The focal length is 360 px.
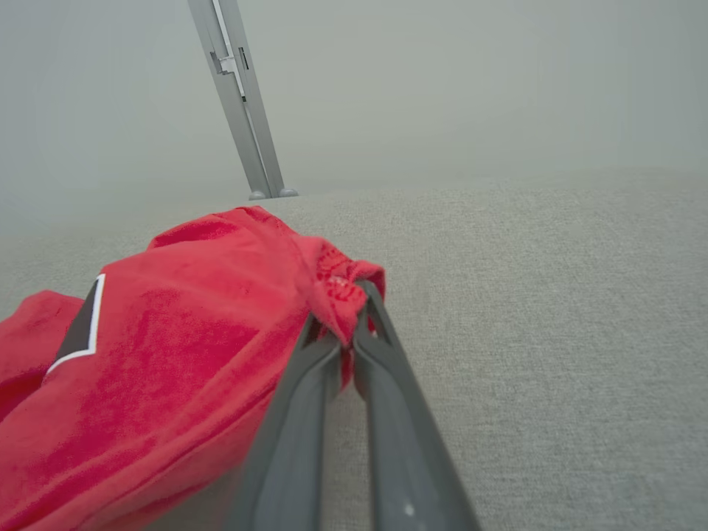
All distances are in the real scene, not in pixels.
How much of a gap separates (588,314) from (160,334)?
0.764ft

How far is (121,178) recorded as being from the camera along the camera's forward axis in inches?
29.15

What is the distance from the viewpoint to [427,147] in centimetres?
67.7

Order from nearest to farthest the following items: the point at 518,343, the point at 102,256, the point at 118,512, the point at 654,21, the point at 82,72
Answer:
the point at 118,512 → the point at 518,343 → the point at 102,256 → the point at 654,21 → the point at 82,72

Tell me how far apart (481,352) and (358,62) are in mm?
553

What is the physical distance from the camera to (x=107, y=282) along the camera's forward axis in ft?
0.554

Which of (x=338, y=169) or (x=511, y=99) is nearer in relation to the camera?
(x=511, y=99)

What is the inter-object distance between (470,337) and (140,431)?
171 mm

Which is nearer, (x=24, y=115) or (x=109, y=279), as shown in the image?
(x=109, y=279)

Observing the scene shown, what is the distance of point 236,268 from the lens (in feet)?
0.645

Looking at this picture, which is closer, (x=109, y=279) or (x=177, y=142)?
(x=109, y=279)

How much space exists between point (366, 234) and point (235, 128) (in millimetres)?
486

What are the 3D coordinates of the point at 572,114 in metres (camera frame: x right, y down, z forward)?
(0.374, -0.258, 0.634)

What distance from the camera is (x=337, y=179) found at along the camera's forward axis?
0.727 metres

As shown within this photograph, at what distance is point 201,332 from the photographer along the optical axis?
0.157m

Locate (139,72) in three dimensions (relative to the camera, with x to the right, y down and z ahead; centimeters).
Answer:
(-38.2, -34.5, 62.0)

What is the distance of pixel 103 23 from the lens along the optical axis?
574 mm

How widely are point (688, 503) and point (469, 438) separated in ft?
0.278

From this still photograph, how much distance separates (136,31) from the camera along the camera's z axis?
1.908ft

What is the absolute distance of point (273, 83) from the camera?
62.6cm

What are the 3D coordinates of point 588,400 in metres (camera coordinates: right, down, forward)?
(0.113, 0.065, 0.180)

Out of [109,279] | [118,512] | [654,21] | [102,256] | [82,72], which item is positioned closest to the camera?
[118,512]

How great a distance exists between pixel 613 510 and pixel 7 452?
23.4 cm
